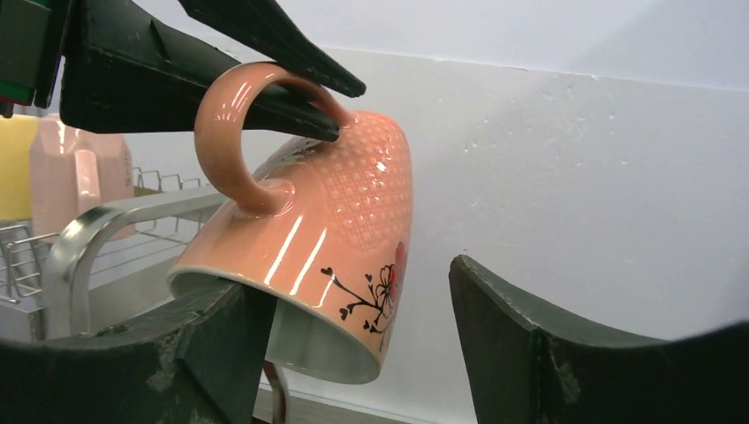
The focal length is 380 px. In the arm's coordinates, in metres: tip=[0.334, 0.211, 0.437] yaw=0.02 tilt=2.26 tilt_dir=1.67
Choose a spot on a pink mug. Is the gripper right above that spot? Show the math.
Pink mug: at (305, 238)
Spot straight below the gripper: (362, 262)
Offset right in the picture ≈ -0.020 m
Offset up in the picture ≈ -0.029 m (measured parallel to the ground, though from here the point appears above the landing spot)
Picture right, in the arm's axes = (cos(yaw), sin(yaw)) = (cos(0.02), sin(0.02)) = (1.000, 0.020)
Picture up, in the arm's axes = (-sin(yaw), cos(yaw)) = (-0.020, 1.000)
Move = offset right × picture right + offset up × picture up = -0.020 × (1.000, 0.020) + (-0.029) × (-0.020, 1.000) = (-0.019, -0.029) m
Goal = tip + move = (0.334, 0.211) + (-0.019, -0.029) = (0.315, 0.182) m
Length of the move = √((-0.019)² + (-0.029)²) = 0.035 m
Lined up (within 0.02 m)? 0.035 ≥ 0.02, so no
